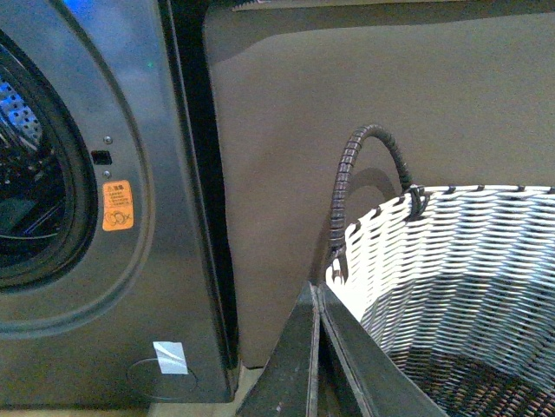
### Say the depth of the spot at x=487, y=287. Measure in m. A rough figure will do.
Somewhere near 0.35 metres.

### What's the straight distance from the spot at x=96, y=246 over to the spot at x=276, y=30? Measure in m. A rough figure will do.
I'd say 0.28 metres.

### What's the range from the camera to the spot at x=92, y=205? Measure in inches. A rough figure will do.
About 14 inches from the camera.

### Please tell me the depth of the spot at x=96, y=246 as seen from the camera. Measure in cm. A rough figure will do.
Somewhere near 37 centimetres.

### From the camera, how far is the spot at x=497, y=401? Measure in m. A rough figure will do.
0.06 metres from the camera.

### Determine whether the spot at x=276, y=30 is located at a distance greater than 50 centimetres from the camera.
No

